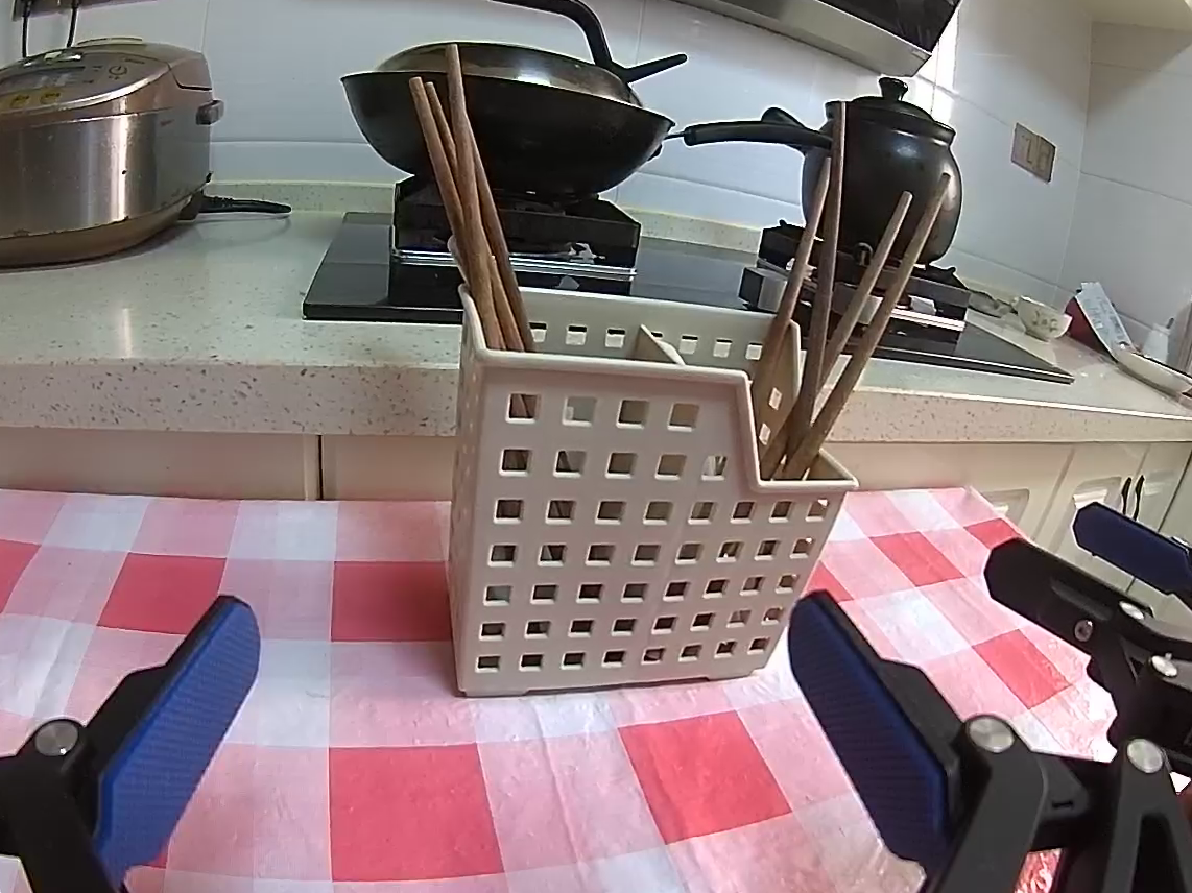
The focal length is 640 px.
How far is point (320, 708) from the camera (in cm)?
22.7
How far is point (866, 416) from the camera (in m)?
0.39
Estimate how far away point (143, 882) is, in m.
0.14
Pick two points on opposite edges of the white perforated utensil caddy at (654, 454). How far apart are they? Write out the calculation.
Actual size ≈ 16.2 cm
Edge pixels: (643, 682), (663, 302)
Size in the image = √((663 - 643)² + (682 - 302)²) = 381 px
